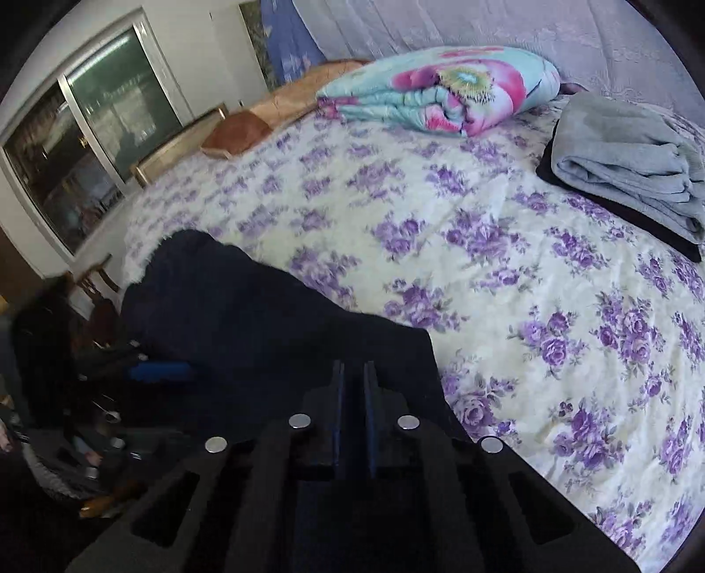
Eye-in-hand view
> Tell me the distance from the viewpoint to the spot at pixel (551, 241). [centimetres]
19.5
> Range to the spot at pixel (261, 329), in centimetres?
18.6
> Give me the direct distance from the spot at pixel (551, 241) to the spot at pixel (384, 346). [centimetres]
18.3
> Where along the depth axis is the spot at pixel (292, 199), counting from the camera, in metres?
0.327
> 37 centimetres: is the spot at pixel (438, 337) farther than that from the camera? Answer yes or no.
no
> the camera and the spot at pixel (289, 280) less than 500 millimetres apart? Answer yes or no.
yes
